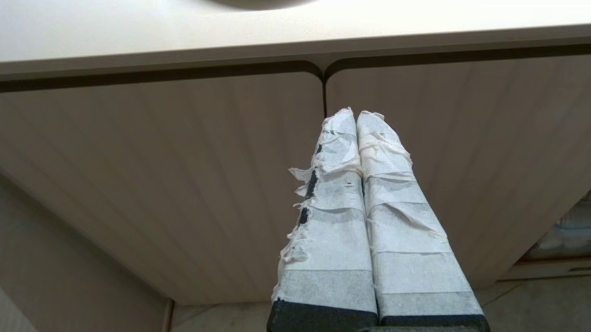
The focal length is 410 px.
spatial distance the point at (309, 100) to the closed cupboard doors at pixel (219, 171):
17.7 centimeters.
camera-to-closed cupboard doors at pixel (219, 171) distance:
53.2 centimeters.
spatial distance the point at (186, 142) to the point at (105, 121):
8.6 centimeters.
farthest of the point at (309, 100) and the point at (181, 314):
The point at (181, 314).
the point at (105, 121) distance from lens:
44.6 centimeters.
